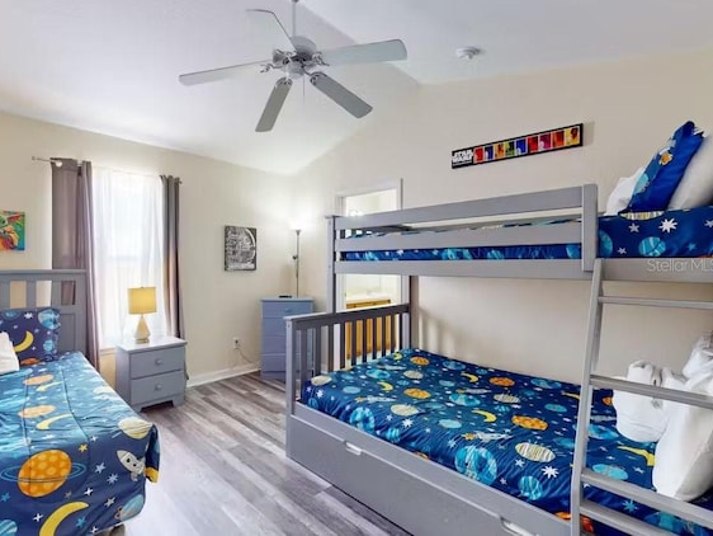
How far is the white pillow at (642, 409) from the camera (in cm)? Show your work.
Edges: (633, 362), (644, 443)
Physical size ≈ 35.0 cm
Size in pixels = √((644 − 633)² + (443 − 362)²) = 82 px
Focal length ≈ 380 px
Distance = focal length × physical size ÷ size in pixels = 380 × 35.0 ÷ 82 = 162.2 cm
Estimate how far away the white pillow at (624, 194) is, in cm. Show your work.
Edges: (644, 167), (604, 215)
Physical size ≈ 30.2 cm
Size in pixels = √((644 − 604)² + (215 − 167)²) = 62 px
Distance = focal length × physical size ÷ size in pixels = 380 × 30.2 ÷ 62 = 185.1 cm
